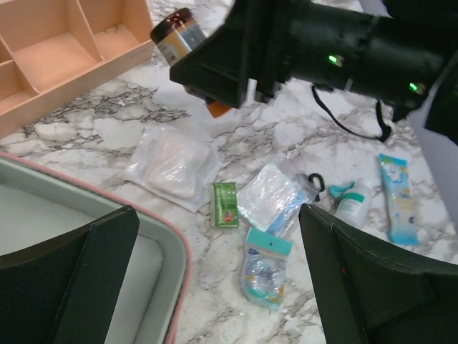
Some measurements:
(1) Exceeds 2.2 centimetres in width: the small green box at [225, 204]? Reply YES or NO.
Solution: YES
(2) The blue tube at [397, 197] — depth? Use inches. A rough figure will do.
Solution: 21 inches
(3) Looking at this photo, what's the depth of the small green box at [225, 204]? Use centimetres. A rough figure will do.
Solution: 36 centimetres
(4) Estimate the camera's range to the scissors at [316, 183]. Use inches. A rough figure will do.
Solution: 18 inches
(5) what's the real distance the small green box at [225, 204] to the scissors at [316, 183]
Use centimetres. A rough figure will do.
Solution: 19 centimetres
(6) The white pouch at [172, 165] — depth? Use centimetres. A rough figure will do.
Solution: 34 centimetres
